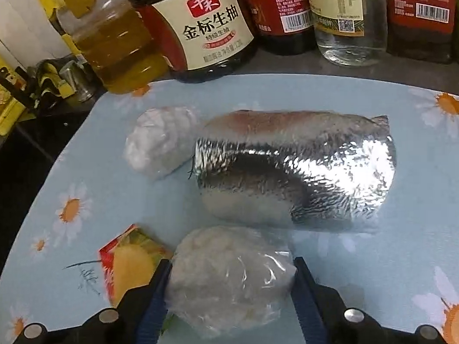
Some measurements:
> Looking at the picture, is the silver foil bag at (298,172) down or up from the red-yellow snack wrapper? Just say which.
Up
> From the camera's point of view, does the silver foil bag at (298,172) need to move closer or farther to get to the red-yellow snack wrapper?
Farther
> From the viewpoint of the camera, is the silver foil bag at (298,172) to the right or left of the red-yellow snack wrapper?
Right
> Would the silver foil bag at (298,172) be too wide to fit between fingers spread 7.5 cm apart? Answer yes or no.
No
